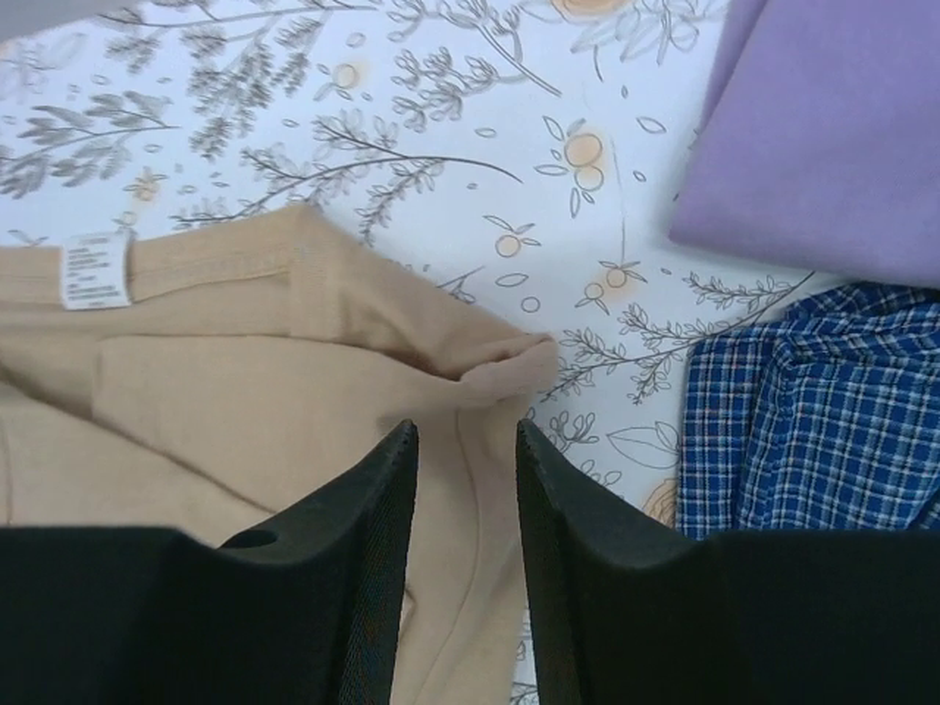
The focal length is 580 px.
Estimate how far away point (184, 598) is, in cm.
3.6
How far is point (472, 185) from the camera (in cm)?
21.0
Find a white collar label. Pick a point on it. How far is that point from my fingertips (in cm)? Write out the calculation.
Where the fingertips would meet: pixel (465, 433), depth ≈ 14.9 cm
White collar label: pixel (96, 272), depth ≈ 23.9 cm
Forward = object depth - fingertip depth = 23.9 - 14.9 = 9.0 cm
Right of the fingertips ≈ -15.6 cm
Down from the fingertips ≈ -5.5 cm
Total distance = √(forward² + right² + down²) = √(9.0² + (-15.6)² + (-5.5)²) = 18.8 cm
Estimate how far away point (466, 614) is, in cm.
20.9
